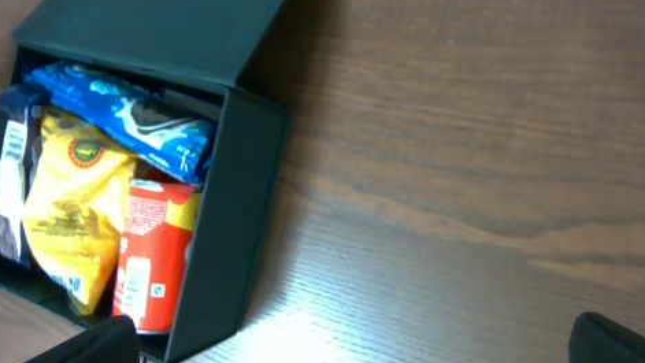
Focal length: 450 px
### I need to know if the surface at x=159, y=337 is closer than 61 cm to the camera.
yes

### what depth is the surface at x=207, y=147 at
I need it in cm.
28.0 cm

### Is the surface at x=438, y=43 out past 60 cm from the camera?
no

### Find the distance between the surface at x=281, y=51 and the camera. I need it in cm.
34.8 cm

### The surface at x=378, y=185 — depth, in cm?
31.4 cm

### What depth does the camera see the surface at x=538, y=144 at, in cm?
27.5 cm

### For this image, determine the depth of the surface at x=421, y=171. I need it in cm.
30.3 cm

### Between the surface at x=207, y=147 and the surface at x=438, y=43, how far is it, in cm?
17.0 cm

